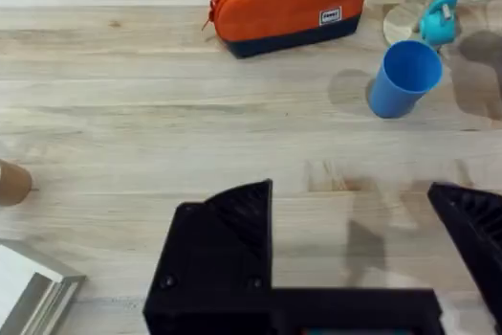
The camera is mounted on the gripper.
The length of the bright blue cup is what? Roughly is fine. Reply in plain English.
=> The length of the bright blue cup is about 11 centimetres.
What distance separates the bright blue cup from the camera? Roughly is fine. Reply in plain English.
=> Along the camera's viewing axis, the bright blue cup is 51 centimetres out.
